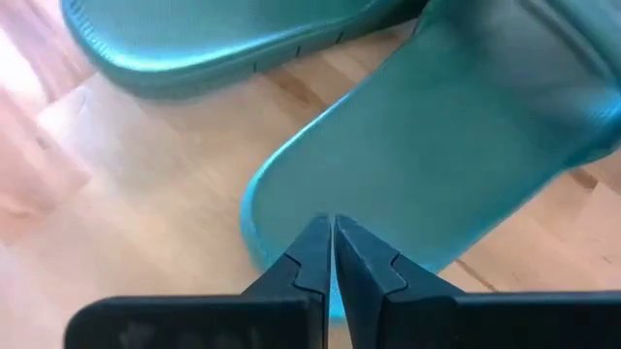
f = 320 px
Along the viewing direction, how far away is point (499, 62) (metres)? Answer: about 0.158 m
Which is nearest the camera out of point (199, 42) and point (303, 260)? Answer: point (303, 260)
how far away is point (520, 112) from the camera in this shot
(Unit: metres) Answer: about 0.153 m
Work out how far point (169, 43) is from the camera's viewpoint. (Unit: metres) Answer: about 0.143 m
Depth estimate for point (259, 264), please. (Unit: metres) Answer: about 0.133 m
What's the depth to point (194, 198) (metres)? Answer: about 0.142 m
